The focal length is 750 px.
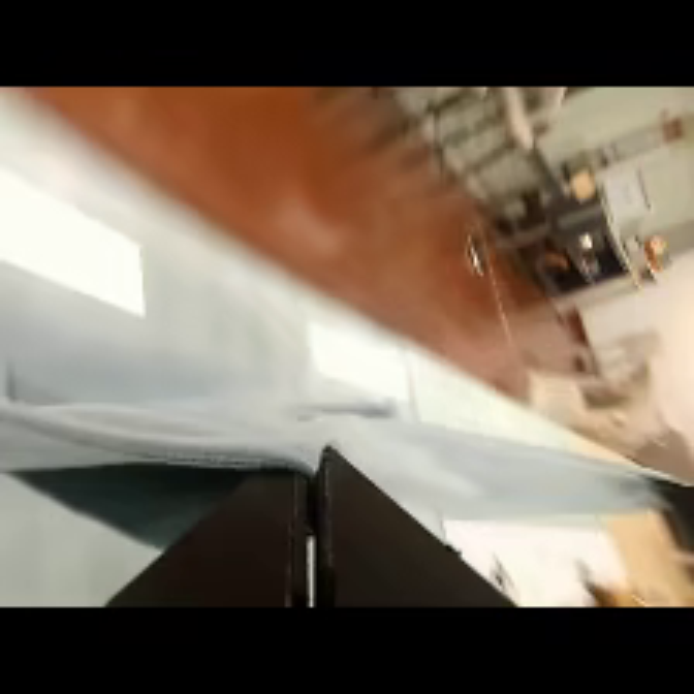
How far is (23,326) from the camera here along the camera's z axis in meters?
0.51

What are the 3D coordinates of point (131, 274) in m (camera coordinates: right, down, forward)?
(-0.161, -0.072, 0.625)

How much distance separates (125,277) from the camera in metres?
0.62

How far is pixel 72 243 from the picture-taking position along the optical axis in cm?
57.4

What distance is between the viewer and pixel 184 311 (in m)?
0.67

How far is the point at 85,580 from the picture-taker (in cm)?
50.5

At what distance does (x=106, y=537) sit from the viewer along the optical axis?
20.80 inches

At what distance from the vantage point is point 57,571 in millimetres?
487

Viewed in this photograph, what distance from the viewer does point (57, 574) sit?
0.49m

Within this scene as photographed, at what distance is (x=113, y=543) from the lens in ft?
1.75

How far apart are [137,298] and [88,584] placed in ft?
0.77

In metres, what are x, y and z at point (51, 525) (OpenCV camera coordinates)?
(-0.179, 0.109, 0.490)

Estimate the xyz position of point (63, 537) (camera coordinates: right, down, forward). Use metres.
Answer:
(-0.173, 0.119, 0.496)
